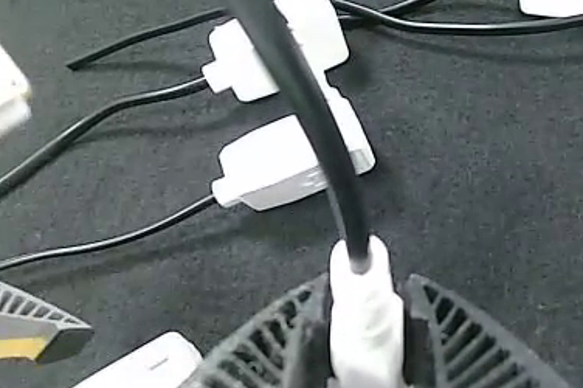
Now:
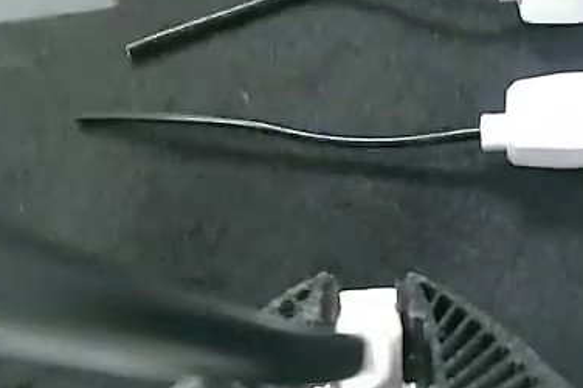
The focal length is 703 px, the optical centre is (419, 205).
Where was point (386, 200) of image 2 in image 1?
[167, 274]
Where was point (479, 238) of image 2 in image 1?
[245, 275]
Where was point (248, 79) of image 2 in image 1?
[38, 223]
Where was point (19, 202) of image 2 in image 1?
out of view
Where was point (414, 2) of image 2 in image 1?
[158, 116]
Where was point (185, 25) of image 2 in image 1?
out of view
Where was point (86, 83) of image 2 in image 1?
out of view
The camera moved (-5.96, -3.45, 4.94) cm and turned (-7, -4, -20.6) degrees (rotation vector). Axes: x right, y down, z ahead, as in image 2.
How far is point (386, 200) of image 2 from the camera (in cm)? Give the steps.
In image 1: (167, 274)
Lens distortion: small
With the camera's turn undone = (167, 274) rotated by (7, 4, 20.6) degrees = (227, 107)
Shift in x = 227 − 386 = -159 px
Pixels from centre = 227 − 419 = -192 px
Depth = (focal length × move right − pixels from centre × move ahead) / shift = (703 × (-5.96) − (-192) × 4.94) / (-159) = (-4189.88 − (-948.48)) / (-159) = -3241.4 / (-159) = 20.4 cm
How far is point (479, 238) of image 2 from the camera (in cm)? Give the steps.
In image 1: (245, 275)
Lens distortion: small
With the camera's turn undone = (245, 275) rotated by (7, 4, 20.6) degrees = (297, 134)
Shift in x = 297 − 479 = -182 px
Pixels from centre = 297 − 419 = -122 px
Depth = (focal length × move right − pixels from centre × move ahead) / shift = (703 × (-5.96) − (-122) × 4.94) / (-182) = (-4189.88 − (-602.68)) / (-182) = -3587.2 / (-182) = 19.7 cm
